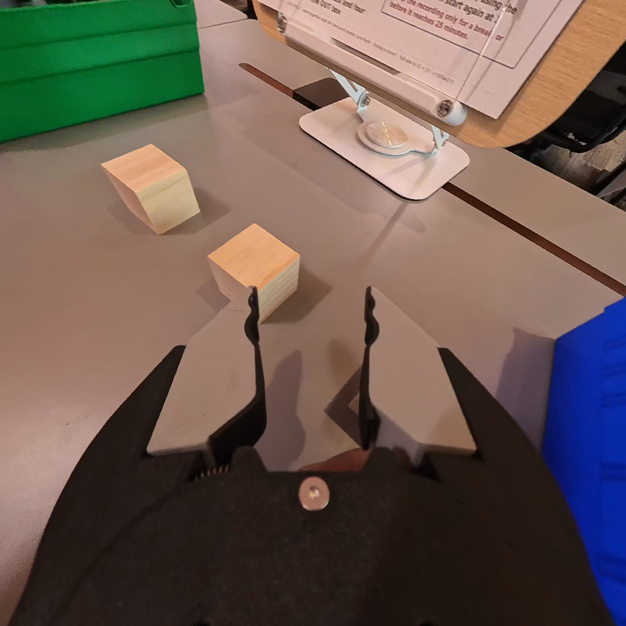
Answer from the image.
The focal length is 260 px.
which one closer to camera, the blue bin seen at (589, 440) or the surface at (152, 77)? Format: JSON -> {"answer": "blue bin seen at (589, 440)"}
